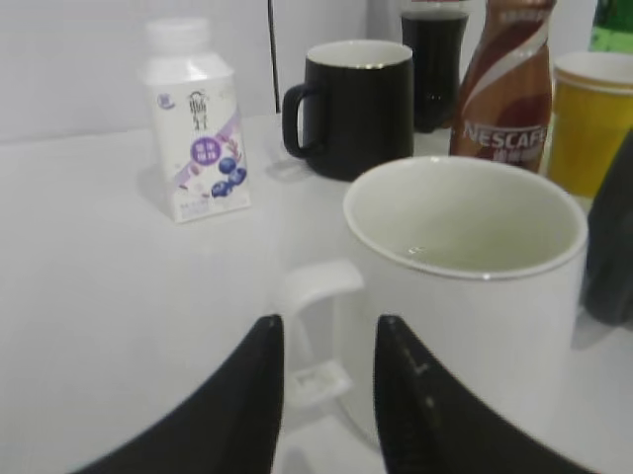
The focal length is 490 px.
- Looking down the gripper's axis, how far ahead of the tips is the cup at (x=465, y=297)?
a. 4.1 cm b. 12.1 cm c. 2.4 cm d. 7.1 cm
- c
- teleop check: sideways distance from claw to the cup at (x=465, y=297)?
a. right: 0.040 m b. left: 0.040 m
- a
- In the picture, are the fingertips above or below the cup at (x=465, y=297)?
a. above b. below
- b
